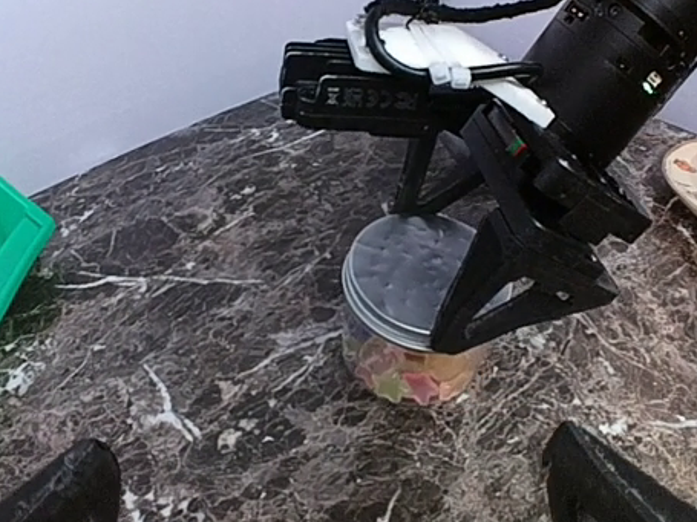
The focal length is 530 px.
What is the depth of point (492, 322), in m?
0.207
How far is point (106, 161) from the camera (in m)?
0.553
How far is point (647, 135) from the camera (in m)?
0.534
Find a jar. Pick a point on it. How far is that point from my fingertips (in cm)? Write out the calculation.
Where the fingertips would meet: at (333, 471), depth ~ 9.2 cm
Jar: at (403, 262), depth ~ 25.3 cm
Ahead = object depth - fingertip depth = 25.3 - 9.2 = 16.1 cm
Right of the fingertips ~ 3.8 cm
Down from the fingertips ~ -2.0 cm
Straight-line distance = sqrt(ahead**2 + right**2 + down**2) = sqrt(16.1**2 + 3.8**2 + (-2.0)**2) = 16.7 cm
